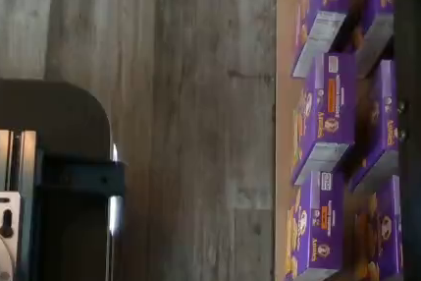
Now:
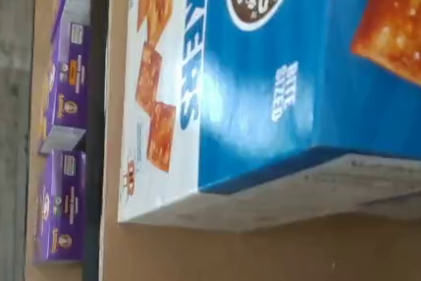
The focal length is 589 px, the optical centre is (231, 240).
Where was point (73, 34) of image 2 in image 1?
[323, 181]
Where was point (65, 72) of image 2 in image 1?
[317, 217]
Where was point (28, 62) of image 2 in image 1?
[269, 201]
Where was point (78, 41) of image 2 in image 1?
[328, 187]
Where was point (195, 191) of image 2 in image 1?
out of view
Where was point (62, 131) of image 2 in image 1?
[314, 271]
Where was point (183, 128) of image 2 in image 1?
out of view
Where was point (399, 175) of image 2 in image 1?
out of view
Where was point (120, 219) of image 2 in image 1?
out of view
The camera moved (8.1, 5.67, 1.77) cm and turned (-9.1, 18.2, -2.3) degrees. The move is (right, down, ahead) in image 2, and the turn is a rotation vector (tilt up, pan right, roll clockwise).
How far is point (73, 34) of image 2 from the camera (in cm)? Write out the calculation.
Same point in image 1: (323, 181)
Lens distortion: small
With the camera's turn undone = (323, 181) rotated by (9.1, -18.2, 2.3) degrees = (138, 83)
Parallax in x = 138 - 73 = 65 px
Pixels from centre = 138 - 231 = -93 px
Depth = (focal length * move right - pixels from centre * move ahead) / parallax = (589 * 8.1 - (-93) * 1.77) / 65 = (4770.9 - (-164.61)) / 65 = 4935.51 / 65 = 75.9 cm
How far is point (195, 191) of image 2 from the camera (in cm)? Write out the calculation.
Same point in image 1: out of view, so can't triangulate
Estimated depth ≈ 20.6 cm
